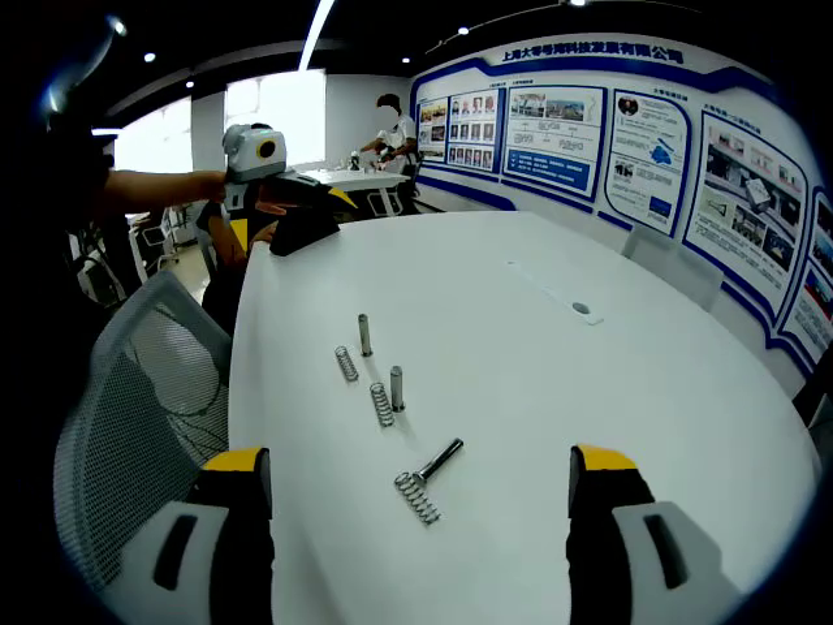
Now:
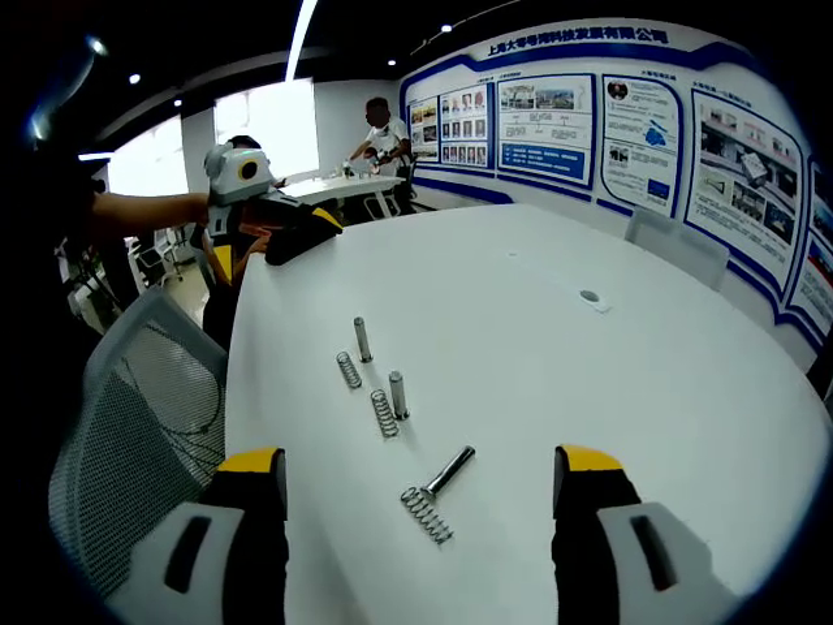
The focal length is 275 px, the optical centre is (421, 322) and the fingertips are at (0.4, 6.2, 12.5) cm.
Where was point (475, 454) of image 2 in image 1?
[463, 446]
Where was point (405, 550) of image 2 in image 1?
[394, 530]
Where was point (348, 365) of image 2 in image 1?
[345, 358]
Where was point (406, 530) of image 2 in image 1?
[397, 512]
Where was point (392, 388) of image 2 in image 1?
[392, 382]
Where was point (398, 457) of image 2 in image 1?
[393, 445]
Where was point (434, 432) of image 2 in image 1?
[427, 424]
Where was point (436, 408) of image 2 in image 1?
[432, 402]
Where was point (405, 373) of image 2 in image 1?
[402, 368]
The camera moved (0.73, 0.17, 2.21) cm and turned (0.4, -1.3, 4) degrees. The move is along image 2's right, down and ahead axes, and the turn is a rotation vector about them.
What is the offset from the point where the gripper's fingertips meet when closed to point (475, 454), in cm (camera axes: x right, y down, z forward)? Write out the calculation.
Same point in image 1: (463, 446)
Lens distortion: small
Without the rotation = (463, 446) rotated by (-0.4, 1.3, -4) degrees = (478, 445)
Parallax in y = 445 - 454 = -9 px, too small to triangulate
Depth by eye: about 22.2 cm
Right of the camera: about 4.8 cm
Down from the camera: about 11.7 cm
From the fingertips = (right, down, depth) - fingertips = (4.8, 11.7, 22.2) - (0.4, 6.2, 12.5) = (4.4, 5.5, 9.7) cm
Between the fingers? no
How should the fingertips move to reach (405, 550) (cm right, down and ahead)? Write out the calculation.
Same point in image 1: (394, 530)
Lens distortion: too large to triangulate
Depth by eye: about 15.2 cm
Right of the camera: about -1.2 cm
Down from the camera: about 16.9 cm
From the fingertips = (right, down, depth) - fingertips = (-1.2, 16.9, 15.2) - (0.4, 6.2, 12.5) = (-1.6, 10.7, 2.7) cm
Between the fingers? no
